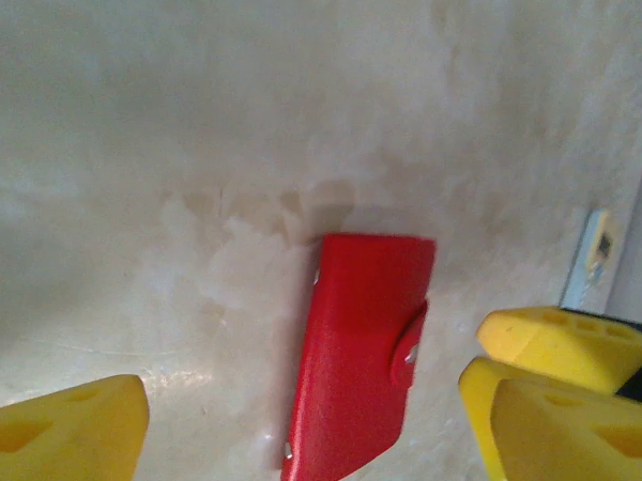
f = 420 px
Question: What's the z-distance of the holder seen at (355, 371) from the camera in millimetres? Format: JSON
Answer: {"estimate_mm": 177}

Question: Based on this photo, what's the distance between the spot at pixel (104, 198) and the holder seen at (355, 371) in millimetres? Format: JSON
Answer: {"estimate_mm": 118}

Question: What depth does the camera see the spot at pixel (139, 196) at in millimetres? Format: JSON
Answer: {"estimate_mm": 116}

Question: Say which is more distant from the camera: the spot at pixel (529, 447) or the spot at pixel (293, 255). Format: JSON
Answer: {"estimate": "spot at pixel (293, 255)"}

